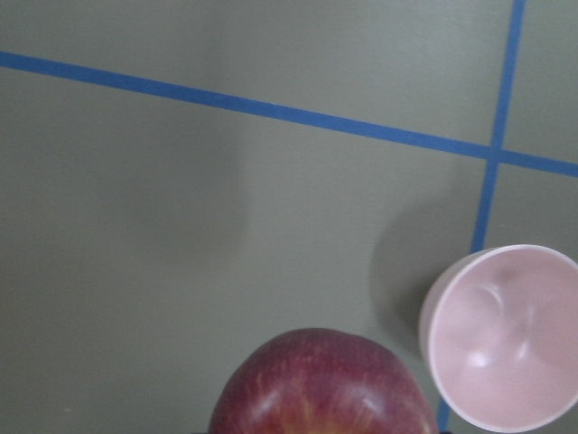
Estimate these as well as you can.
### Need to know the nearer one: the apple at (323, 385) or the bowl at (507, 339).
apple

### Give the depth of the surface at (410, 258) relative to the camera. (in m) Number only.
0.316

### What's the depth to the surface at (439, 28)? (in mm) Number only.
311

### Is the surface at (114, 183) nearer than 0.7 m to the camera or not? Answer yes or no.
yes

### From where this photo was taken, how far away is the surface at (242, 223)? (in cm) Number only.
30.2

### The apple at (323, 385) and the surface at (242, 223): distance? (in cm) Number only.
18.6

